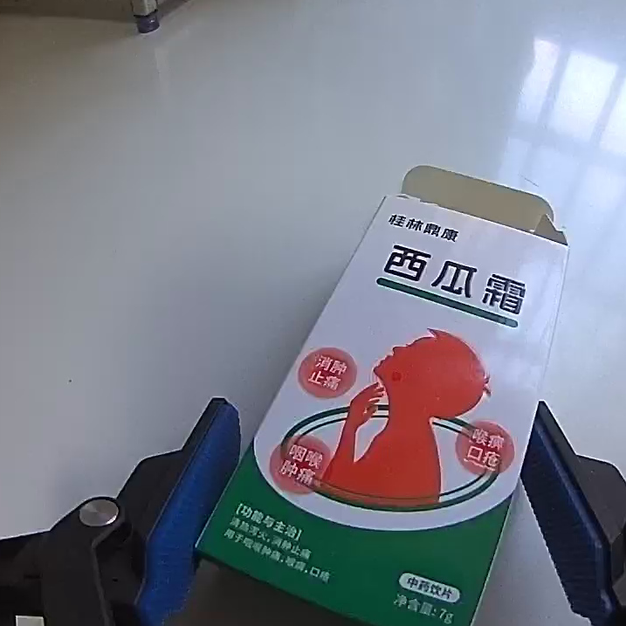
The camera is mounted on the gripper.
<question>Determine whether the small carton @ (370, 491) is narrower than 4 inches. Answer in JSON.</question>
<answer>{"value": true}</answer>
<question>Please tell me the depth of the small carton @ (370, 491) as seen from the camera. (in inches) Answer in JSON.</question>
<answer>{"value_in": 3.5}</answer>
